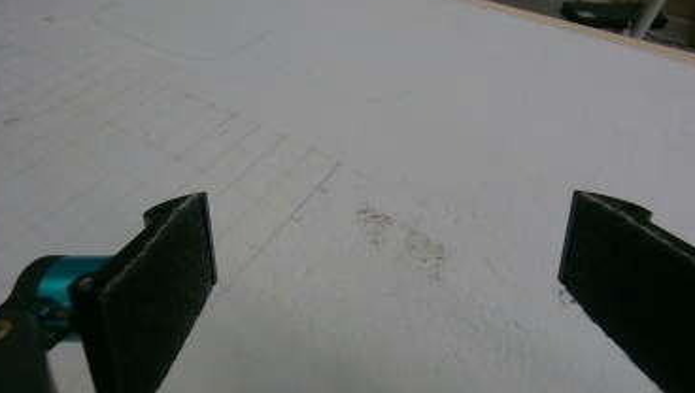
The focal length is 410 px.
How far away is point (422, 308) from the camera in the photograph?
0.563 feet

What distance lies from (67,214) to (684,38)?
2.436 m

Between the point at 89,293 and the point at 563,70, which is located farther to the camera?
the point at 563,70

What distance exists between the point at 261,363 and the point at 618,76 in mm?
326

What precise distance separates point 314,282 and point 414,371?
54 mm

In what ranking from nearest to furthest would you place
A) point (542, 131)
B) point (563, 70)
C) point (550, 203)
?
point (550, 203)
point (542, 131)
point (563, 70)

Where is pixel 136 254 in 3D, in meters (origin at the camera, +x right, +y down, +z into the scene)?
(-0.036, 0.010, 0.070)

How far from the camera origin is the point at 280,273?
18.0 cm

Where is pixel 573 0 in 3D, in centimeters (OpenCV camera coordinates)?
(115.2, -99.9, 209.1)

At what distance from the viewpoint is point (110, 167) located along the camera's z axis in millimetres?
219

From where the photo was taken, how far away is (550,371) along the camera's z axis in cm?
15.6

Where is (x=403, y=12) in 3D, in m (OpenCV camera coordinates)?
(0.051, -0.168, 0.373)

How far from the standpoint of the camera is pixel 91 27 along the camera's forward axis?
32.7cm

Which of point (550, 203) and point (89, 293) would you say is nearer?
point (89, 293)

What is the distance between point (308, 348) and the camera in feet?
0.516

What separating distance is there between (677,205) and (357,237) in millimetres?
175

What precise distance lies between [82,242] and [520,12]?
0.400m

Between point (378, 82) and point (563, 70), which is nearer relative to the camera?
point (378, 82)

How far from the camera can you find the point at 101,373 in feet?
0.205

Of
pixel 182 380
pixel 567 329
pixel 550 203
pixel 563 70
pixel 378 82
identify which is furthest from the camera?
pixel 563 70

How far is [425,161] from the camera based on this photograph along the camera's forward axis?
0.770 feet

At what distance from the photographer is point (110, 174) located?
0.704 feet

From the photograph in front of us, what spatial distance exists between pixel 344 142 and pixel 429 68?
0.109 metres
